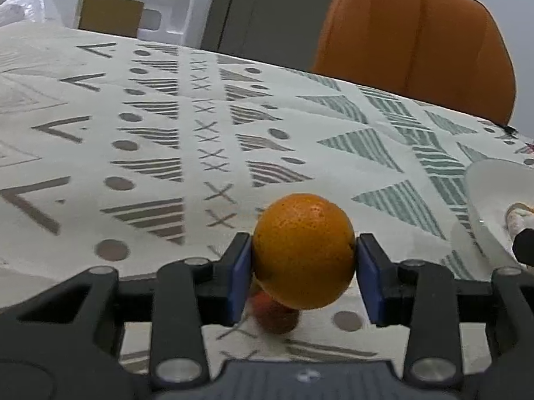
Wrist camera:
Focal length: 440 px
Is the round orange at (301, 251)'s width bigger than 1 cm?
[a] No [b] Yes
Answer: [b] Yes
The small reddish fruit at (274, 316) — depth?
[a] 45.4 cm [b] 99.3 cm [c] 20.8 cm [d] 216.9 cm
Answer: [c] 20.8 cm
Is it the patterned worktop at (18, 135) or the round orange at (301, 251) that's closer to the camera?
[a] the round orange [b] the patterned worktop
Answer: [a] the round orange
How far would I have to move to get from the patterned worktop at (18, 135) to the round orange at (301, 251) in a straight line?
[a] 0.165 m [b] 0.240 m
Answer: [b] 0.240 m
